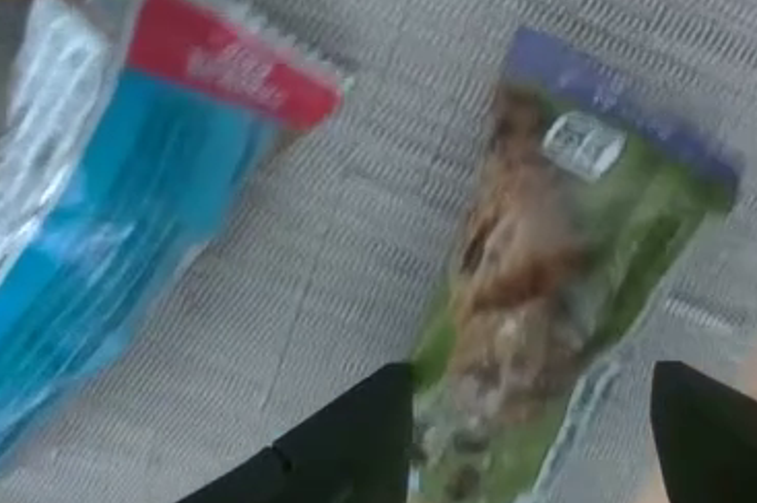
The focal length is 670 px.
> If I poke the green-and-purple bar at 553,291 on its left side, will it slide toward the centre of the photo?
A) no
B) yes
A
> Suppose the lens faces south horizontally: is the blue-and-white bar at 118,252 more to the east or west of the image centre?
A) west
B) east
B
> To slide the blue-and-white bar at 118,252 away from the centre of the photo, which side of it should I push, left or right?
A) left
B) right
B
